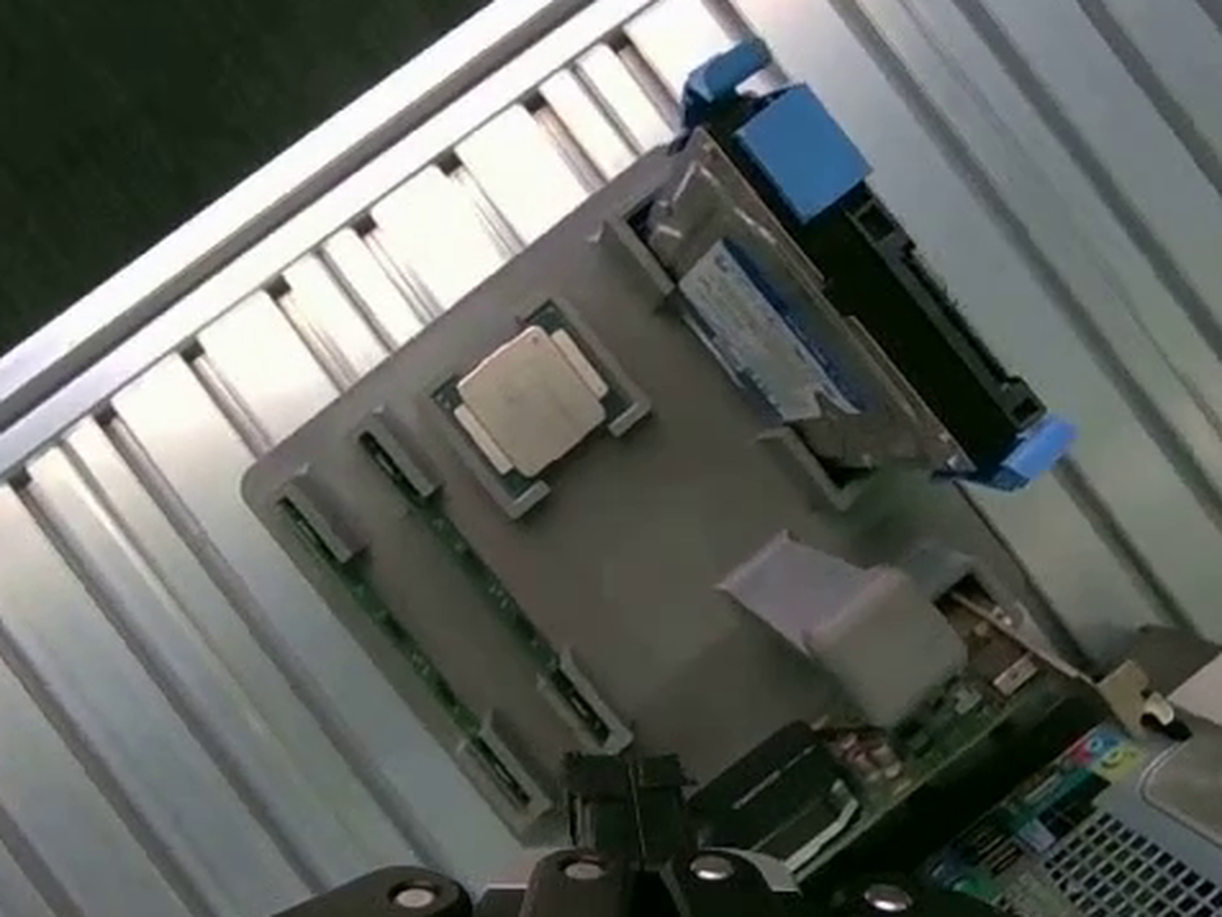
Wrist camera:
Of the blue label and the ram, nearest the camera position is the blue label.
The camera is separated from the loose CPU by 14.1 inches.
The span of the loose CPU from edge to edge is 1.9 inches.
